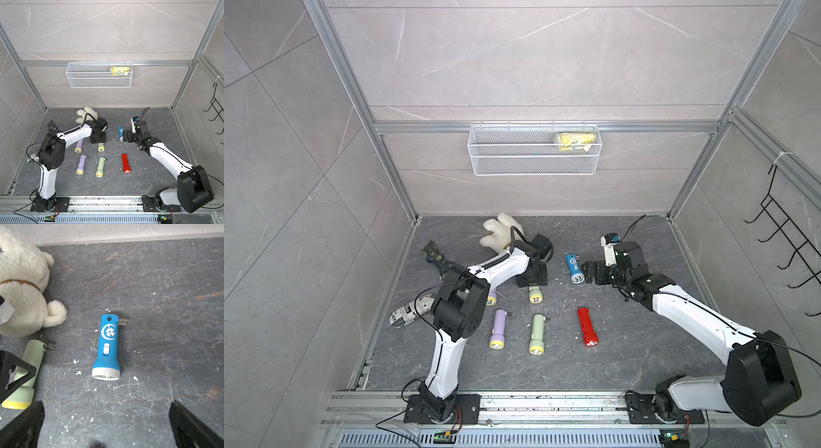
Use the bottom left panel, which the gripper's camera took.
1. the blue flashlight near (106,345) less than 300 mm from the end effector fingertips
yes
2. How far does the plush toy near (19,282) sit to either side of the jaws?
left: 191 mm
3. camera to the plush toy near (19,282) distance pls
278 mm
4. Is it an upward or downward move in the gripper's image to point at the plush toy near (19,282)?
up
